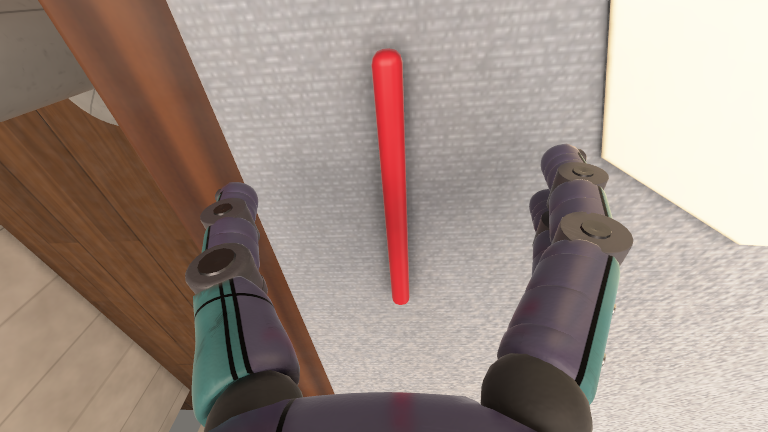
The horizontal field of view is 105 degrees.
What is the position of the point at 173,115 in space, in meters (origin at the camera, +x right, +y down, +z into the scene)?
(-0.086, -0.041, 0.121)

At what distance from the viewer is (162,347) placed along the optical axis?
5.945 ft

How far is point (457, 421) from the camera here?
0.103ft

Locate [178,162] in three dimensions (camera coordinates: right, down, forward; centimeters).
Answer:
(-9.4, -2.4, 13.5)

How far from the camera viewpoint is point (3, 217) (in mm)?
1184

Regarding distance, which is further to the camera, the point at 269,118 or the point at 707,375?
the point at 707,375

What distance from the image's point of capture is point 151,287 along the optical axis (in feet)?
4.716

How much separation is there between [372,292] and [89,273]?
1844 millimetres

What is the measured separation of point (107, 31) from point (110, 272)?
1.765m

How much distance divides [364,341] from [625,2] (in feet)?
0.708

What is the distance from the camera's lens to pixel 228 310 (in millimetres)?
54

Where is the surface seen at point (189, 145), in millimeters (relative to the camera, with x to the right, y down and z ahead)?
(-85, -31, 129)

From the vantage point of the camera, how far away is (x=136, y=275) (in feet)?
4.540

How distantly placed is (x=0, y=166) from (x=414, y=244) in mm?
1628

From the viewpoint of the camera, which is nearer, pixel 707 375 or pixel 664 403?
pixel 707 375

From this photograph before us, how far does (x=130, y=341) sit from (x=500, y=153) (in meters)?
2.380

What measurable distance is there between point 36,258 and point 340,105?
1.972 metres

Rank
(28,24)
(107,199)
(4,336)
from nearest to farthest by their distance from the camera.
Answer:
(28,24), (107,199), (4,336)

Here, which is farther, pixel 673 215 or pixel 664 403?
pixel 664 403

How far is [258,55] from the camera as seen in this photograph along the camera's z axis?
0.327ft

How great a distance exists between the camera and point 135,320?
1630 millimetres

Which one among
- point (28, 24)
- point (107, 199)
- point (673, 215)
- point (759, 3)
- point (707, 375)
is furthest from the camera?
point (107, 199)

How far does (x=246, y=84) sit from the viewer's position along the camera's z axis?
0.106m
